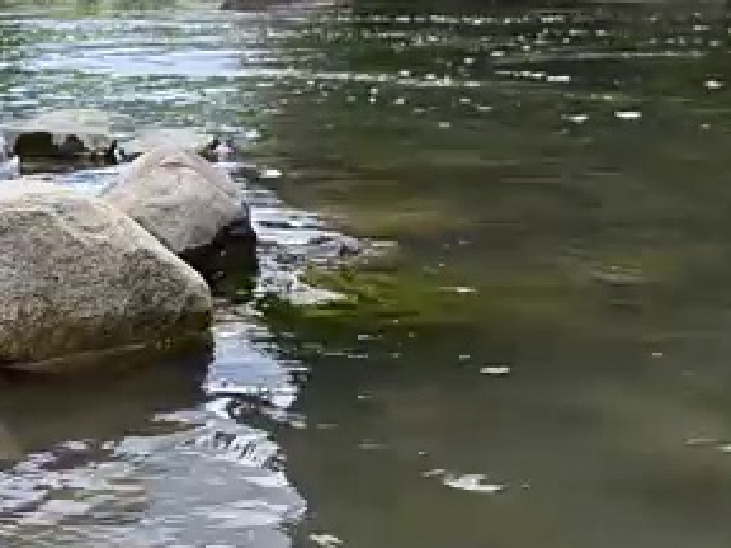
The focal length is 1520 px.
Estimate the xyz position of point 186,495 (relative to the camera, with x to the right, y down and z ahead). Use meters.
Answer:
(-0.42, 0.52, 3.52)

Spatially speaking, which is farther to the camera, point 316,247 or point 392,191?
point 392,191

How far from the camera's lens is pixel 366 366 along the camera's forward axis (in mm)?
4486

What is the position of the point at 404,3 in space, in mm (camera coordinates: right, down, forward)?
(763, -5287, 29866)

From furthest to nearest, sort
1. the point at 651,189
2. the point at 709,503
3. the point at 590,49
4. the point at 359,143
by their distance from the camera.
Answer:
the point at 590,49 → the point at 359,143 → the point at 651,189 → the point at 709,503

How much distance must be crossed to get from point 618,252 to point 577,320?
3.39ft

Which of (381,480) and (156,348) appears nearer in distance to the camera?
(381,480)

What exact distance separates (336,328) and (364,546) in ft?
5.92

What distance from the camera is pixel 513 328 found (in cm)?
484

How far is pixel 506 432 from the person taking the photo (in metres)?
3.86

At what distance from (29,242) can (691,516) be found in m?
2.29

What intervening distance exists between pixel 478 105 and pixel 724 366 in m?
6.84

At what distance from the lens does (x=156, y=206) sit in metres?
5.84

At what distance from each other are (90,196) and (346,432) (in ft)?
5.01

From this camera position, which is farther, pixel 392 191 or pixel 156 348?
pixel 392 191

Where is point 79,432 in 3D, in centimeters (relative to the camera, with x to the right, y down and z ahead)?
(-76, 42, 400)

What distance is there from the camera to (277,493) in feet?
11.5

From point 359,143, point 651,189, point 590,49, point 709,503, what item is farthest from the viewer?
point 590,49

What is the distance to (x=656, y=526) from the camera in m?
3.24

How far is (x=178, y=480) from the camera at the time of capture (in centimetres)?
362

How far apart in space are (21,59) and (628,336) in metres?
14.0

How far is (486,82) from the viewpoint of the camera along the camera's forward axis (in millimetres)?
12642

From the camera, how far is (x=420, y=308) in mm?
5145
